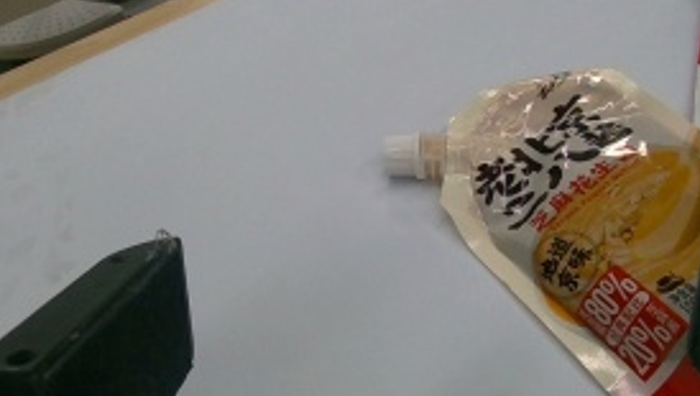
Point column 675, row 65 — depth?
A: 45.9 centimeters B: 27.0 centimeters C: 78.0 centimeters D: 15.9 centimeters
B
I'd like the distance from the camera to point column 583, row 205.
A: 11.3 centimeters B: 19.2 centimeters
B
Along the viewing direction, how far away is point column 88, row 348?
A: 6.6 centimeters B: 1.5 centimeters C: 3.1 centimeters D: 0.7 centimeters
A
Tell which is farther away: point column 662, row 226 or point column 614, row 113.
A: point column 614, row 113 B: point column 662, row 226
A
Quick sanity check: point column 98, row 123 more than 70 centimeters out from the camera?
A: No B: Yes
A
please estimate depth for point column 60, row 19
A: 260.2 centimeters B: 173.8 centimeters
B
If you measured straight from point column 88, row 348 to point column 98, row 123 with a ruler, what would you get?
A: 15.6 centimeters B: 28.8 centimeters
B
